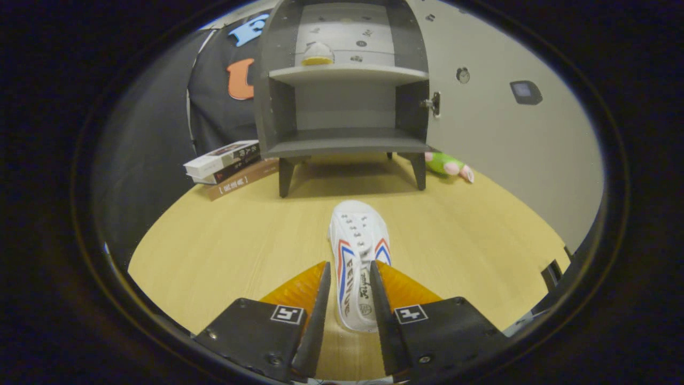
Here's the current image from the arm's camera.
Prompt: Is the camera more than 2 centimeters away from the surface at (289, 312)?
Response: yes

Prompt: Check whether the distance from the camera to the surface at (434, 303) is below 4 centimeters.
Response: no

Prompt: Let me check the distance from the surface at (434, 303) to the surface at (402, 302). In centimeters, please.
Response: I get 1.9 centimeters.

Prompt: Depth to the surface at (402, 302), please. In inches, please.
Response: Roughly 2.8 inches.

